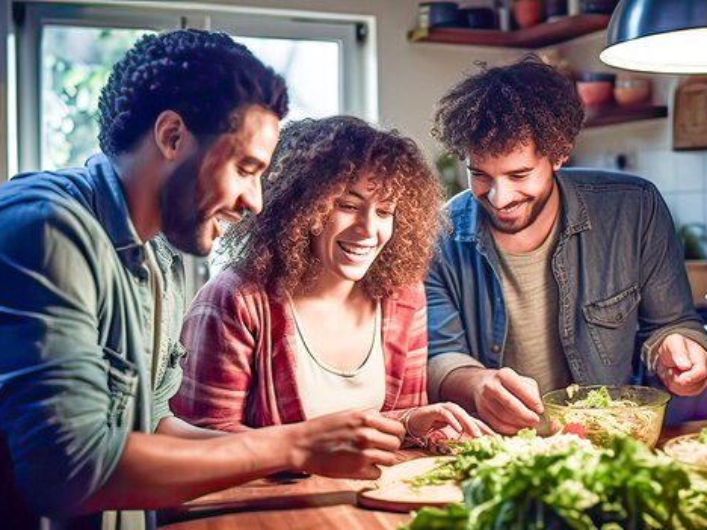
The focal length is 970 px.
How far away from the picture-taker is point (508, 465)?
1223 mm

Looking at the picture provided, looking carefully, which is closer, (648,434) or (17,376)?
(17,376)

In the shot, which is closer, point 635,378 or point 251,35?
point 635,378

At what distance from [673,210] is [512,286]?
2.15 meters

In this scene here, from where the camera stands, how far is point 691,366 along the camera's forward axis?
6.00 ft

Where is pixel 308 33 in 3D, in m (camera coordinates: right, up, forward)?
(-0.20, 1.05, 4.38)

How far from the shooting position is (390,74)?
4387 mm

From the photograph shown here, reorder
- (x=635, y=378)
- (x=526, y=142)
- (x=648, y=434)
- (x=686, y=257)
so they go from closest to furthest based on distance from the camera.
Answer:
(x=648, y=434) < (x=526, y=142) < (x=635, y=378) < (x=686, y=257)

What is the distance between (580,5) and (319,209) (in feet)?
8.69

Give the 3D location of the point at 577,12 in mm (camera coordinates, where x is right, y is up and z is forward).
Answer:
(950, 1068, 4061)

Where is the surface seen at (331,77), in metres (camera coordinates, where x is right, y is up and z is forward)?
(-0.10, 0.87, 4.48)

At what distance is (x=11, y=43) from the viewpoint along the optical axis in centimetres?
391

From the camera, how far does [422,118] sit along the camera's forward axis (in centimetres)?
442

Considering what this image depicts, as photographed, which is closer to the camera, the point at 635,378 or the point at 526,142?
the point at 526,142

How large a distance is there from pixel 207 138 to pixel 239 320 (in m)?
0.67

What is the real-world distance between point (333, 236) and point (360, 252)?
0.20ft

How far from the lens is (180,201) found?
3.85 ft

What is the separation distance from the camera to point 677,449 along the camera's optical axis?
4.14 ft

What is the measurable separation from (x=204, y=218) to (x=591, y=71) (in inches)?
137

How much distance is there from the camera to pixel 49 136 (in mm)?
4063

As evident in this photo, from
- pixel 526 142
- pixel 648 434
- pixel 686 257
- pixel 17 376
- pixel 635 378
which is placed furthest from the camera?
pixel 686 257

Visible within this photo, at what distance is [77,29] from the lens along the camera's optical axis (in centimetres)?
409

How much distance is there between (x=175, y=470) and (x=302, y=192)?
825 mm
